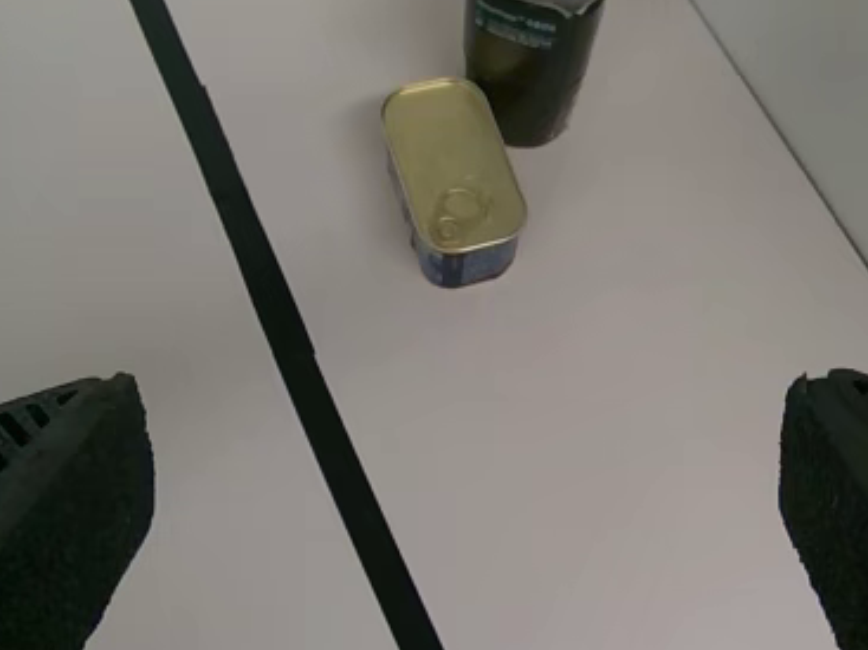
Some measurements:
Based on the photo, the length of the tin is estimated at 11 centimetres.
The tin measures 6 centimetres across.
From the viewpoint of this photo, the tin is 46 centimetres away.
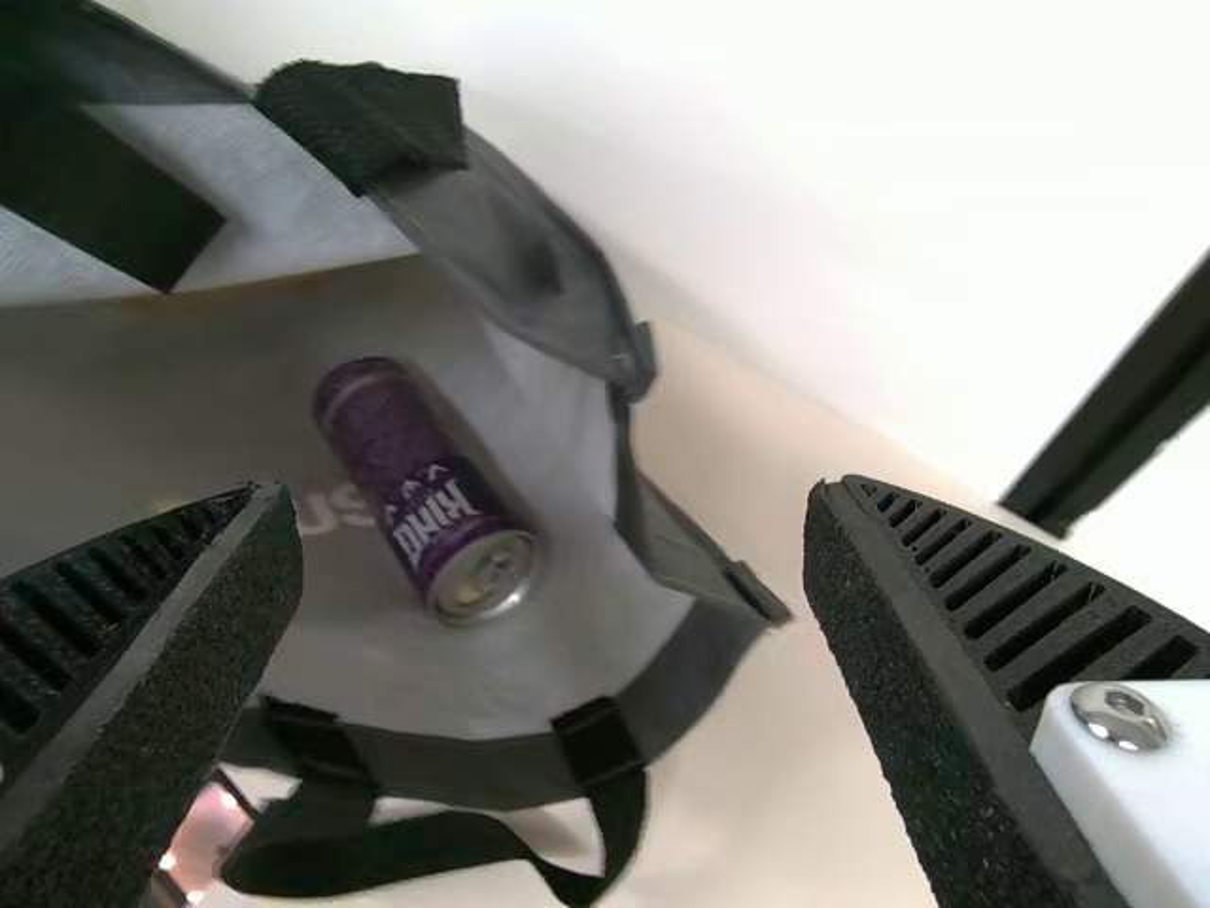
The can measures 5 centimetres across.
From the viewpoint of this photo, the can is 33 centimetres away.
